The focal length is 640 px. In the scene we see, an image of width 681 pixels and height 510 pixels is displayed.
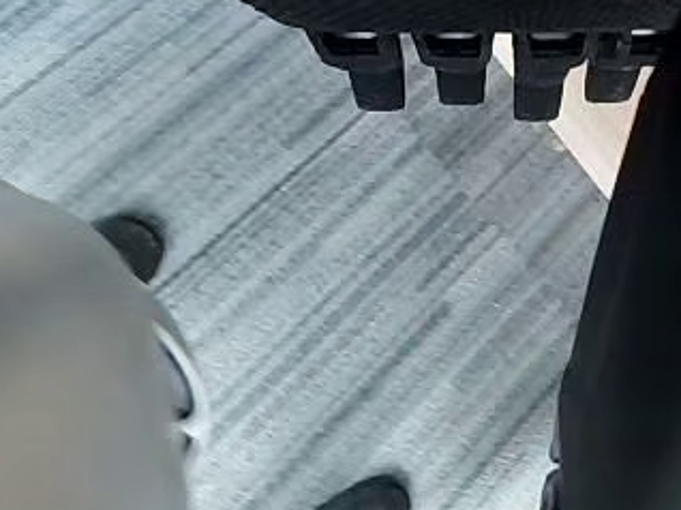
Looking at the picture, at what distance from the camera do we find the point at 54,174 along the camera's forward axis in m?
0.571

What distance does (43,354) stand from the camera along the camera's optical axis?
0.666 ft

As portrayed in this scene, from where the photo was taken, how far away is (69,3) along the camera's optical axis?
56.8cm

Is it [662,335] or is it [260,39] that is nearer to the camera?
[662,335]

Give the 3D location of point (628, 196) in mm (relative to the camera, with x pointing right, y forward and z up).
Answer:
(27, 57, 6)

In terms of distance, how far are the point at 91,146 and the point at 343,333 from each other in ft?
0.849

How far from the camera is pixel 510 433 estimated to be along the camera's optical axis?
63.5 centimetres

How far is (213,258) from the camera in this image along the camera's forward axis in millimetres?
588

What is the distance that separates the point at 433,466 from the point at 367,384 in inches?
4.12

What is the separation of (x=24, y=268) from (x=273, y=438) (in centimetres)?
42.2

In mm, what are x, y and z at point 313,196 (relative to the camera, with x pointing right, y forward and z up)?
(-23, 599, 54)

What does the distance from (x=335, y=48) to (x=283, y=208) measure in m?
0.491

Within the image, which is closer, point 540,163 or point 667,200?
point 667,200

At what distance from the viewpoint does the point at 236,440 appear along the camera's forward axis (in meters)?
0.596

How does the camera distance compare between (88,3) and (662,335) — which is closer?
(662,335)

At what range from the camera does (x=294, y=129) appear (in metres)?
0.594

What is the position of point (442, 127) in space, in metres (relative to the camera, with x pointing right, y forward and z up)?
(0.098, 0.615, 0.125)

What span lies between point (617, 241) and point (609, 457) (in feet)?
0.070

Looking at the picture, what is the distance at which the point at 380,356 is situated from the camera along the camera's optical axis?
2.011 ft

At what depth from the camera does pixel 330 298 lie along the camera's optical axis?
604 millimetres

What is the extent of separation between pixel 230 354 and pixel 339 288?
0.107 metres
